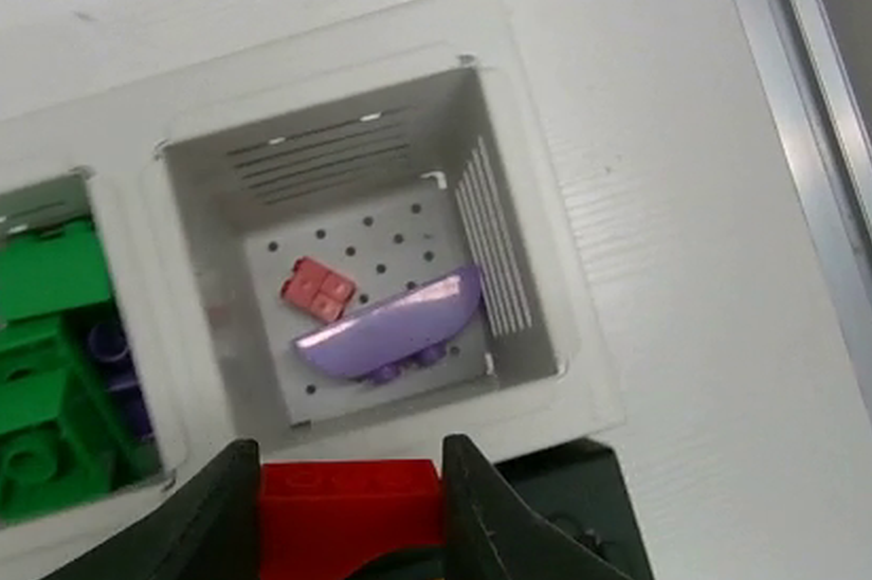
Operator: would the purple lego at pixel column 367, row 346 be more than 30 millimeters across
True or false?
Robot: false
Operator: how long is the thing, the purple lego at pixel column 367, row 346
[mm] Number only.
Robot: 55
Operator: What's the camera's distance to the purple lego at pixel column 367, row 346? [mm] Number only.
Robot: 265
Operator: Compute the depth of the small red lego at pixel column 316, row 288 in camera coordinates. [mm] Number only.
Robot: 278
Operator: I want to know how far the purple lego at pixel column 367, row 346 is from the small red lego at pixel column 316, row 288. [mm] Number only.
Robot: 29
